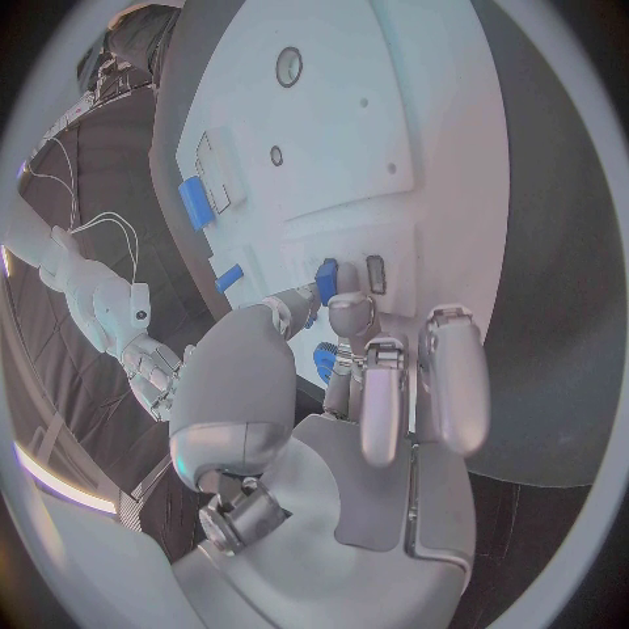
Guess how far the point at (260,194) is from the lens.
5.7 inches
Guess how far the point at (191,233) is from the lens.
13.4 inches
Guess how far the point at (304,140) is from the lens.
3.6 inches
